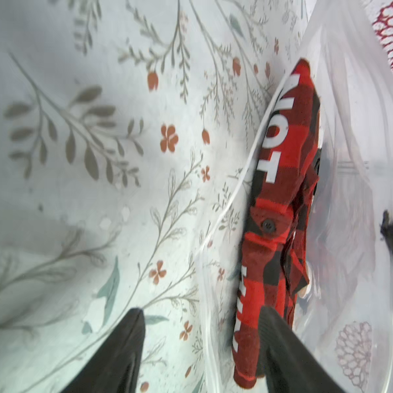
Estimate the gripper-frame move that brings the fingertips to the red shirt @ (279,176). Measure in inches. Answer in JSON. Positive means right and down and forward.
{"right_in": 2.5, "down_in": -0.5, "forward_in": 4.6}
